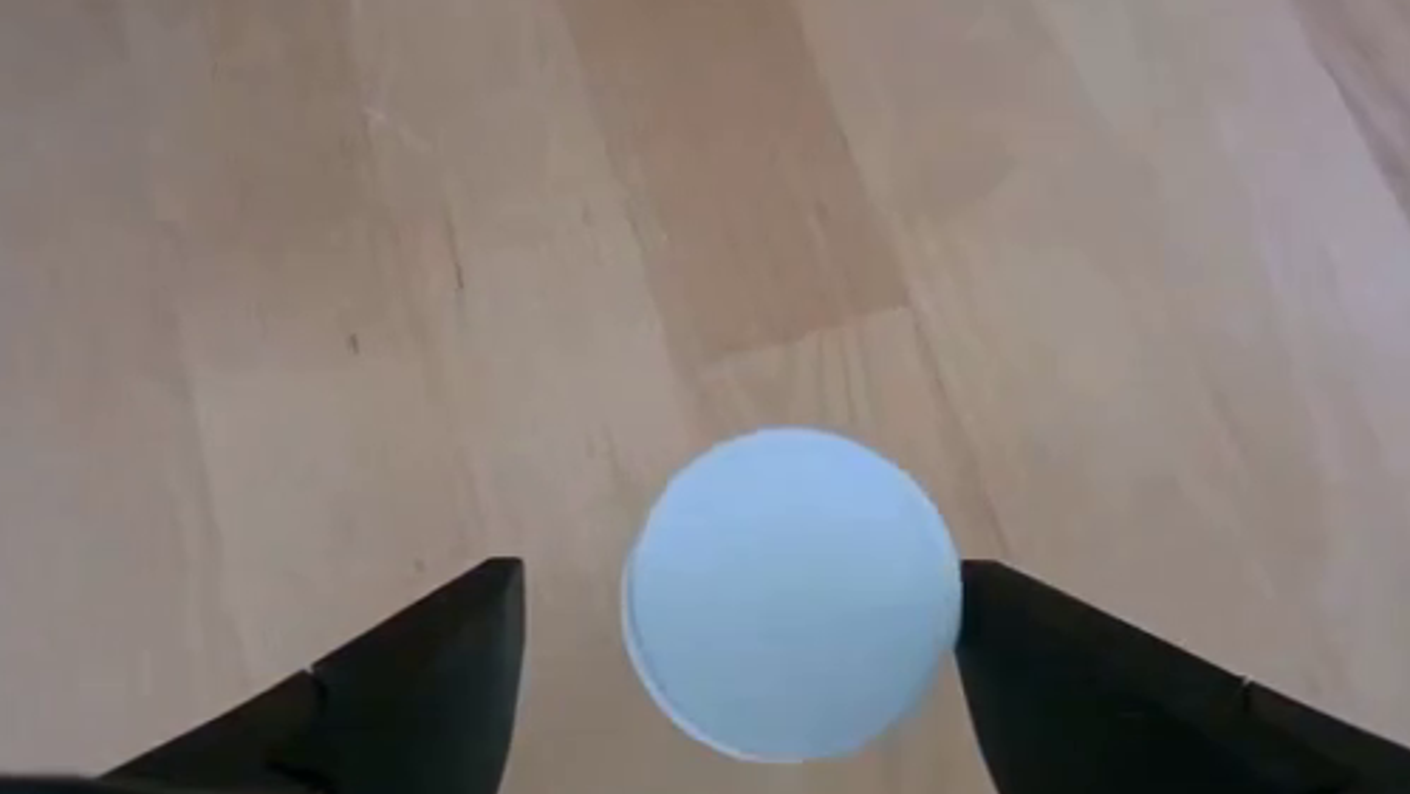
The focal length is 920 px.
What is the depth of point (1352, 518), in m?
0.16
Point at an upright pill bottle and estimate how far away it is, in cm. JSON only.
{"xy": [792, 597], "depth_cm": 9.9}
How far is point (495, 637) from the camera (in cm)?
9.2
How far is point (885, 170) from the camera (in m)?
0.18
